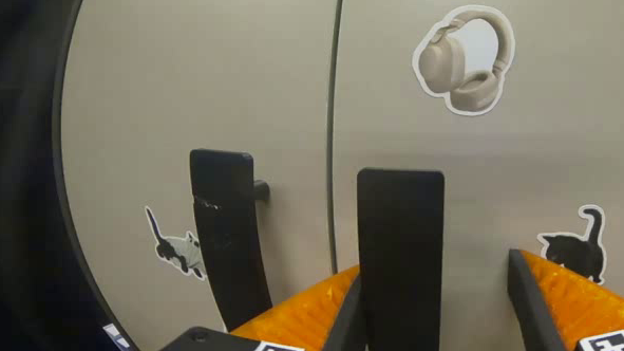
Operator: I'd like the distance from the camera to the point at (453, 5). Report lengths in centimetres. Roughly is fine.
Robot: 12 centimetres.
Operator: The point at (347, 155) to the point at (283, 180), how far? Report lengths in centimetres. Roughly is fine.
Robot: 3 centimetres.
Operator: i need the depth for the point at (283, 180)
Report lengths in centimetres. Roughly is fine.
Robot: 16 centimetres.
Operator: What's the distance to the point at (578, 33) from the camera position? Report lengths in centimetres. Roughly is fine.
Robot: 10 centimetres.
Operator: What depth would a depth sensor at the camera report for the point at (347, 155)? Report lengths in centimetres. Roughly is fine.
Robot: 15 centimetres.
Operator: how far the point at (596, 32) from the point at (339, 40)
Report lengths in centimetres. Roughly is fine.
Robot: 12 centimetres.
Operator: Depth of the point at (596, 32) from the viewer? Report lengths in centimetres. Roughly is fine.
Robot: 9 centimetres.
